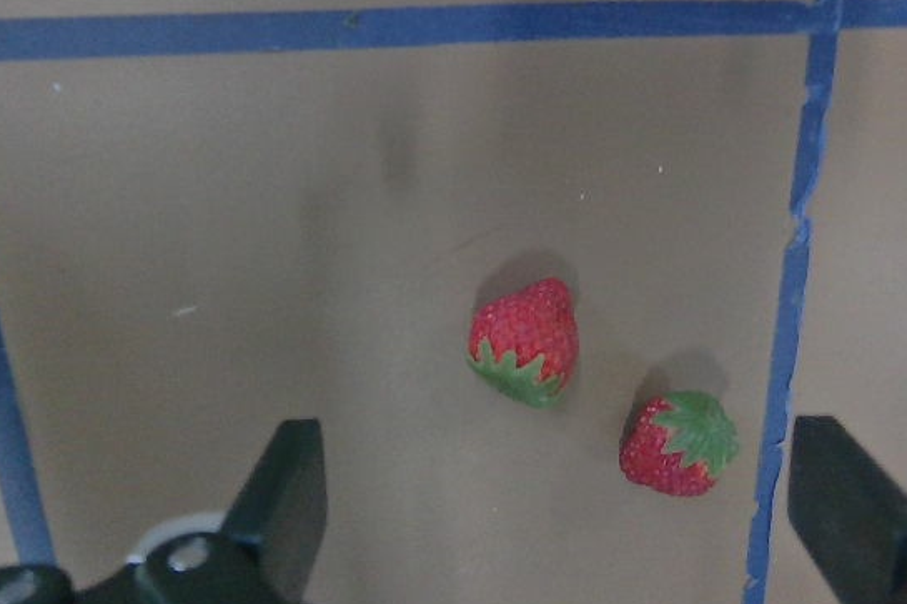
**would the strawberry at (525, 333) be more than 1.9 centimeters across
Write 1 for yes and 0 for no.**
1

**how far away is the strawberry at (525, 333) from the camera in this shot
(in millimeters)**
215 millimeters

